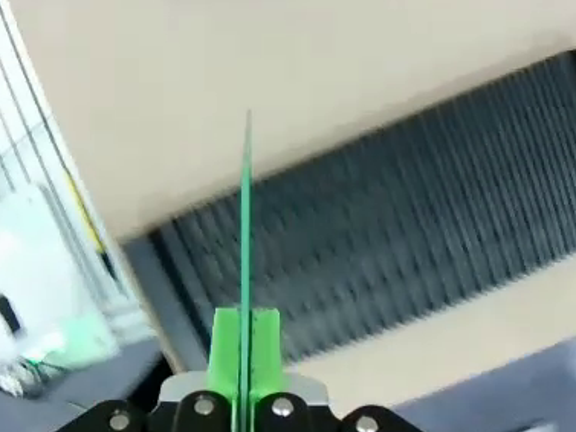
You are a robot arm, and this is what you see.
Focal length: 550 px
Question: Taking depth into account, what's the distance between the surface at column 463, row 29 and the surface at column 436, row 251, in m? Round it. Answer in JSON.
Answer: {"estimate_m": 0.20}

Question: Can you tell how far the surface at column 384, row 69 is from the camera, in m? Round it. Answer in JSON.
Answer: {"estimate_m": 0.48}

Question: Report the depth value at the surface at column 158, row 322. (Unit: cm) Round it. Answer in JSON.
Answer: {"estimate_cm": 55}

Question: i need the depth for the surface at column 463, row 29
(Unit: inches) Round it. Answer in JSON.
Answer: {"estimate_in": 18}

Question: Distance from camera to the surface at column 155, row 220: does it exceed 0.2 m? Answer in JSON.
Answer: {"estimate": true}

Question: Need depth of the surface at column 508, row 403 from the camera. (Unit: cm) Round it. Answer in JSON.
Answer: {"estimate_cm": 147}

